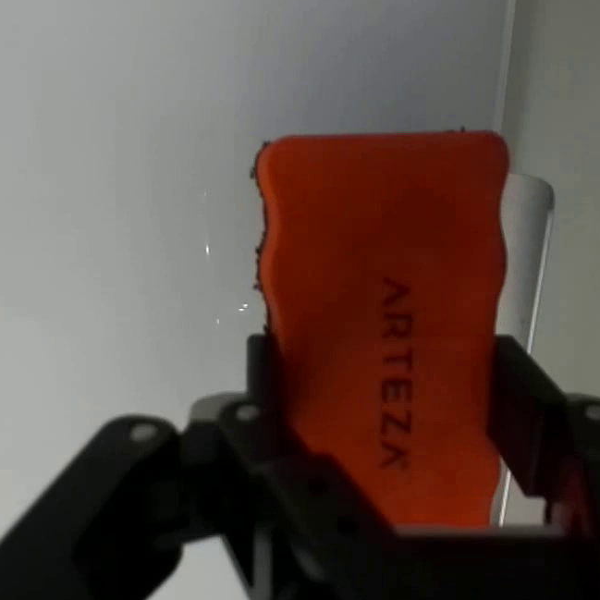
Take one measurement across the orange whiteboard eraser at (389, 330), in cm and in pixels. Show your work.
Real size ≈ 5.2 cm
Endpoints: (270, 330), (494, 330)
Apparent size = 494 − 270 = 224 px
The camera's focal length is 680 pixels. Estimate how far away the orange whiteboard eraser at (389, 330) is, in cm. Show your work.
Distance = focal length × real size ÷ apparent size = 680 × 5.2 ÷ 224 = 15.8 cm
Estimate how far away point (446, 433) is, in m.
0.160
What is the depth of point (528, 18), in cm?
31.0
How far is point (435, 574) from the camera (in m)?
0.083
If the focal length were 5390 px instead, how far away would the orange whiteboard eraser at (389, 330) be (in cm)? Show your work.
Distance = focal length × real size ÷ apparent size = 5390 × 5.2 ÷ 224 = 125.1 cm
